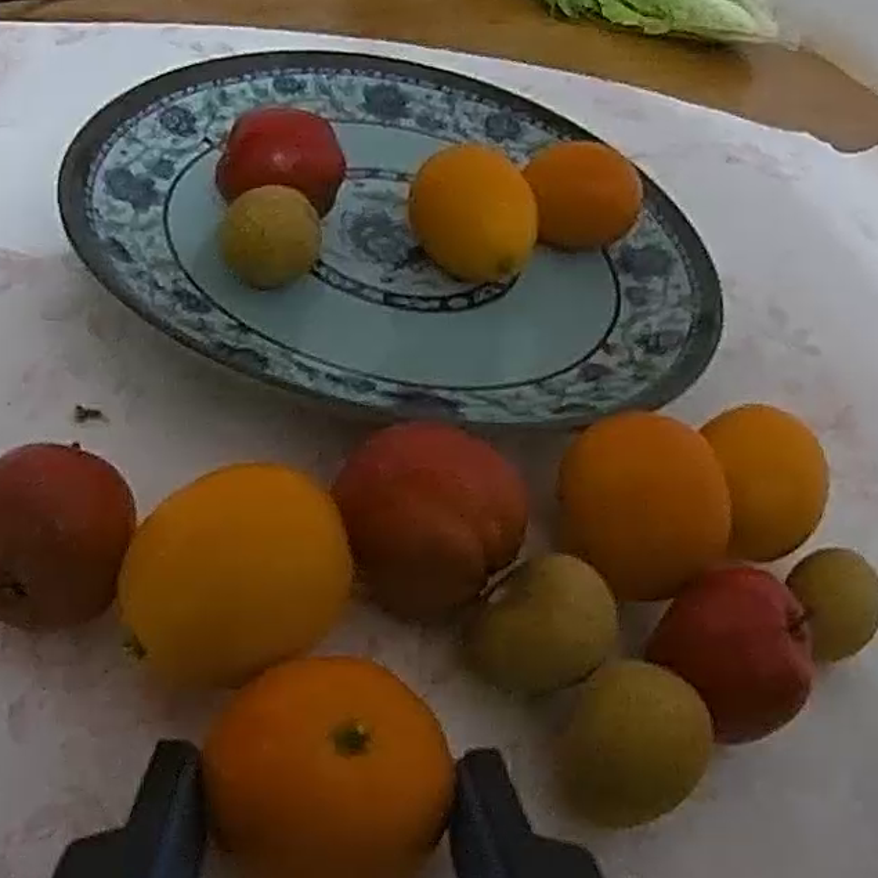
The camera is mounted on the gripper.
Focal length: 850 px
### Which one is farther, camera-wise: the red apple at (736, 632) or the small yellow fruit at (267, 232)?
the small yellow fruit

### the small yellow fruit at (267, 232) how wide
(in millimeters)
23 mm

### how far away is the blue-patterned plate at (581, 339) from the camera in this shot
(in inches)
7.8 in

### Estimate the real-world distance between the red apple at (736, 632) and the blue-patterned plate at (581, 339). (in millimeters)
96 mm

